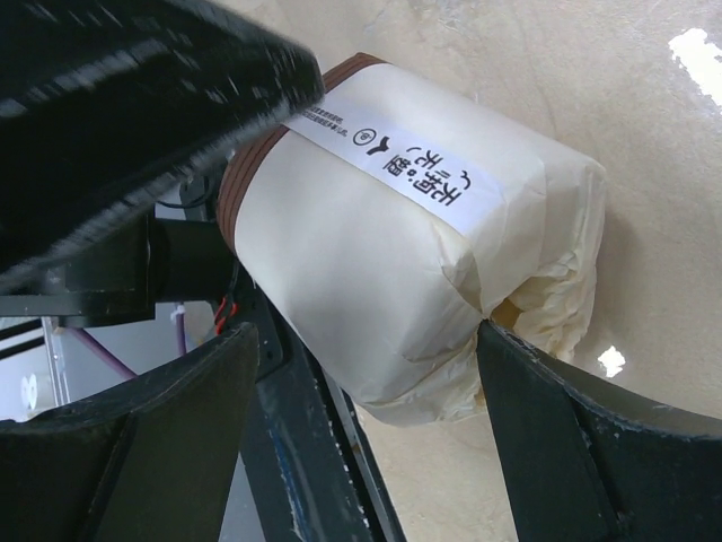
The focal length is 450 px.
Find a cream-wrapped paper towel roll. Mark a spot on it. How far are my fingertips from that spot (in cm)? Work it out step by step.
Where the fingertips would meet: at (365, 331), depth ≈ 14.9 cm
Cream-wrapped paper towel roll: at (399, 219), depth ≈ 12.7 cm
Forward = object depth - fingertip depth = 12.7 - 14.9 = -2.2 cm
Right of the fingertips ≈ 1.0 cm
Down from the fingertips ≈ -3.4 cm
Distance = √(forward² + right² + down²) = √((-2.2)² + 1.0² + (-3.4)²) = 4.2 cm
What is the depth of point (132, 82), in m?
0.084
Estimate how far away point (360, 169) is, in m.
0.140
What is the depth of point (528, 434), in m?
0.100
